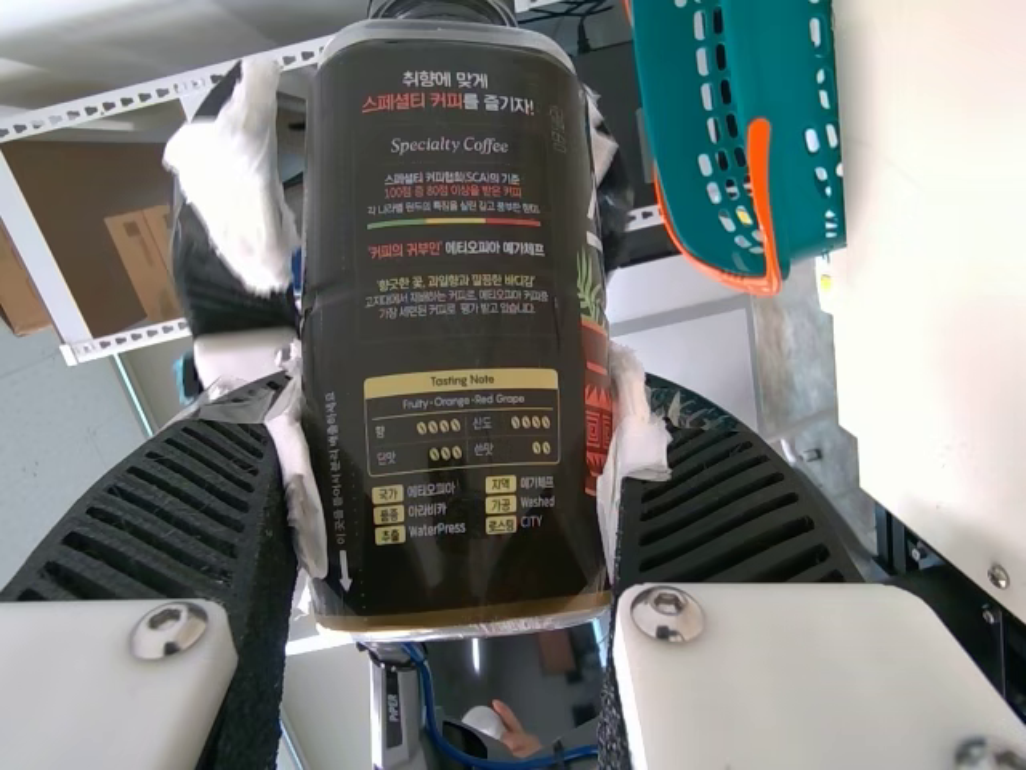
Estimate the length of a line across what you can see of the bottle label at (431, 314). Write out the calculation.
Actual span ≈ 5.0 cm
Endpoints: (303, 317), (603, 312)
Span in pixels = √((603 - 303)² + (317 - 312)²) = 300 px
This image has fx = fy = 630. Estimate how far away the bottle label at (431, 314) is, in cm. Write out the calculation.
Depth = focal length × actual span / span in pixels = 630 × 5.0 / 300 = 10.5 cm
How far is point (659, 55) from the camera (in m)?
0.618
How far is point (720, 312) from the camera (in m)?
2.403
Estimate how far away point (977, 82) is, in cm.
31.1
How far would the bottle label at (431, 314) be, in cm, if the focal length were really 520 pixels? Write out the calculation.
Depth = focal length × actual span / span in pixels = 520 × 5.0 / 300 = 8.7 cm
